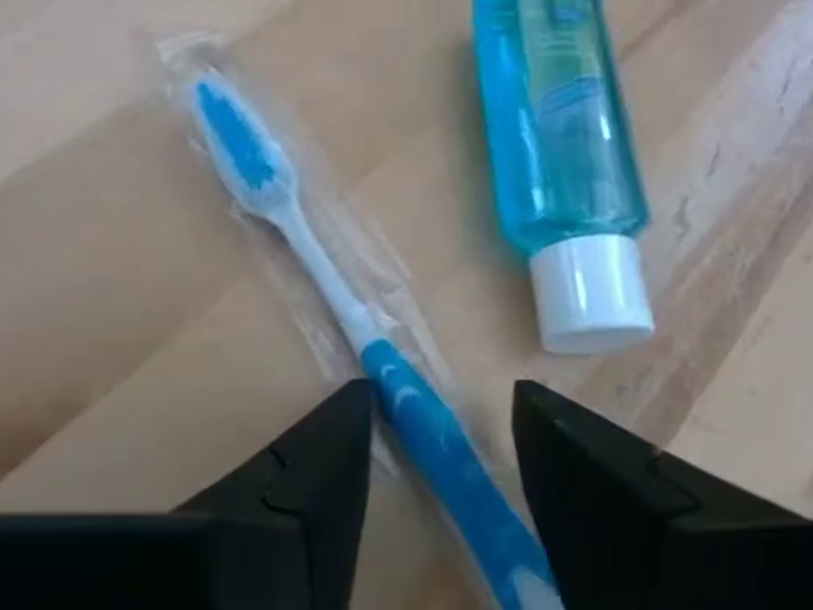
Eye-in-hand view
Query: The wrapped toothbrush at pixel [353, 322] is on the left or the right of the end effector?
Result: left
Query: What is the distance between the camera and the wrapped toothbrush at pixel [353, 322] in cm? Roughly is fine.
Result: 10
